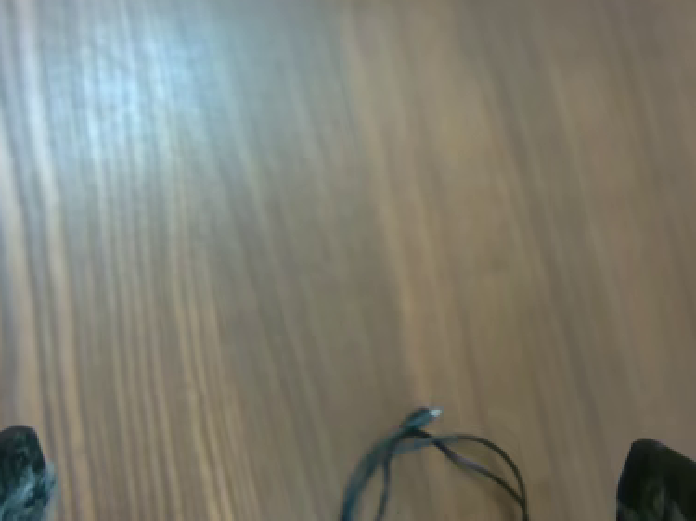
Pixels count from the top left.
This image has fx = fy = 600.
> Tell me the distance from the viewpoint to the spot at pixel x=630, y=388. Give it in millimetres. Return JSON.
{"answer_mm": 495}
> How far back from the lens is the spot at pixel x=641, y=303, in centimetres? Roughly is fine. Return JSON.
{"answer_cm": 51}
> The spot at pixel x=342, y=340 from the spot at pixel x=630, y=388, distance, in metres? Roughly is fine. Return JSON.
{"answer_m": 0.26}
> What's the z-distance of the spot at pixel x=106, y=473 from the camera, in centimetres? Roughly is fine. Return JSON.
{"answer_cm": 33}
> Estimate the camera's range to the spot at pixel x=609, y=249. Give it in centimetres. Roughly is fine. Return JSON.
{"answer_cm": 50}
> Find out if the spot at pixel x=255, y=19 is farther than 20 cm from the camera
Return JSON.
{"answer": true}
